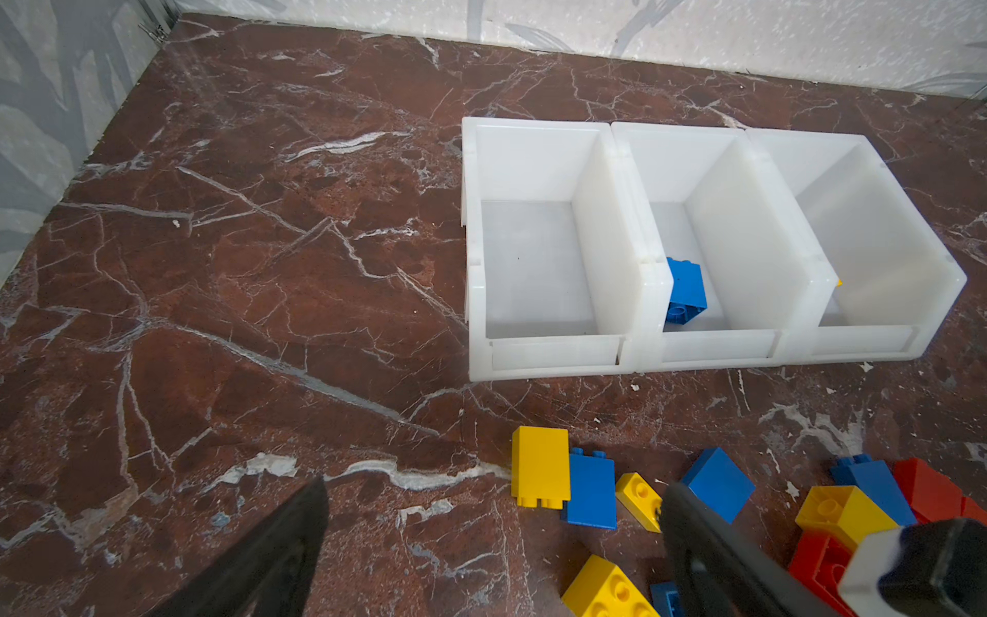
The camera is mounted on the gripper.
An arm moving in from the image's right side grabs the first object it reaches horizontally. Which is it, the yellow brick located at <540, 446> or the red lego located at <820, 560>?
the red lego
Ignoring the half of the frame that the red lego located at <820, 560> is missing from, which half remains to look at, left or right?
right
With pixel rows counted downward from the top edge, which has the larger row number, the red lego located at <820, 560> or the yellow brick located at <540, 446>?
the red lego
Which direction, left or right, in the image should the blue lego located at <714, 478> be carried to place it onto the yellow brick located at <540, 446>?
left
